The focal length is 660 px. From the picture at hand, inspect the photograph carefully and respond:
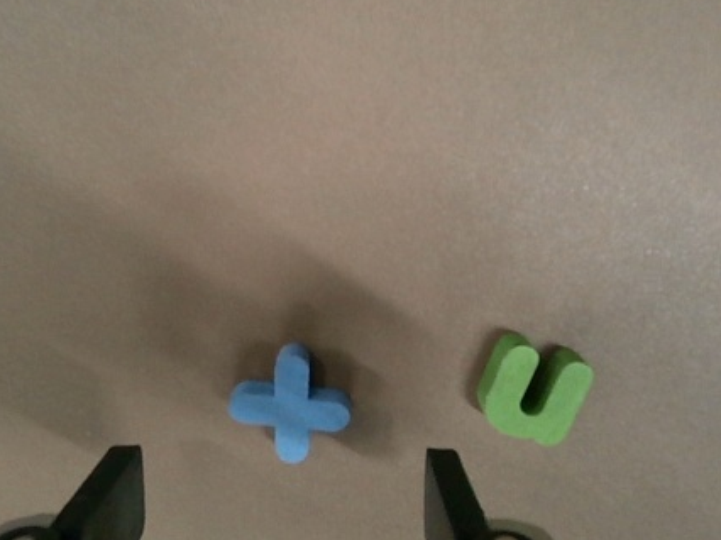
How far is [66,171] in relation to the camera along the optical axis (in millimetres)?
147

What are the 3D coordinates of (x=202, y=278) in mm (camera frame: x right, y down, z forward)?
(-38, 2, 157)

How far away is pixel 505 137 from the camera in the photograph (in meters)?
0.151

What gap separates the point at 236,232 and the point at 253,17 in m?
0.049

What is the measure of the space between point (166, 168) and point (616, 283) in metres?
0.112

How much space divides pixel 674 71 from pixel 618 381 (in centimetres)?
7.7

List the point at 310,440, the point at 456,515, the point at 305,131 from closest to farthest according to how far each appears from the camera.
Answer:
the point at 456,515 < the point at 305,131 < the point at 310,440

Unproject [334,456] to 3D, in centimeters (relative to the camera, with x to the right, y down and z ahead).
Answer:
(-0.7, 4.9, 17.4)

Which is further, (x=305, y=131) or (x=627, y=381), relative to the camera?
(x=627, y=381)

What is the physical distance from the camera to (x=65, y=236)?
0.499 ft

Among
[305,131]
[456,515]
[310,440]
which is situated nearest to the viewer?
[456,515]

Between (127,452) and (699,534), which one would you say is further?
(699,534)

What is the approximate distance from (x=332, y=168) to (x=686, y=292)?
0.092 metres

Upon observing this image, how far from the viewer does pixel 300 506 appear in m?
0.178

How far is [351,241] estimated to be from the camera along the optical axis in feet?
0.514

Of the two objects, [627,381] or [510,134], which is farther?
[627,381]

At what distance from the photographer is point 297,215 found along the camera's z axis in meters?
0.154

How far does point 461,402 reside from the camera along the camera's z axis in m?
0.172

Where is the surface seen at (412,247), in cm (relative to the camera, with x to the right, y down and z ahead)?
(1.2, -0.5, 15.8)

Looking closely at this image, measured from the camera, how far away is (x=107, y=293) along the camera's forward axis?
0.157 meters

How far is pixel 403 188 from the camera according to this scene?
0.154 meters

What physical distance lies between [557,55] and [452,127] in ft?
0.091

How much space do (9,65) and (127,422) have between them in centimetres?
9.1
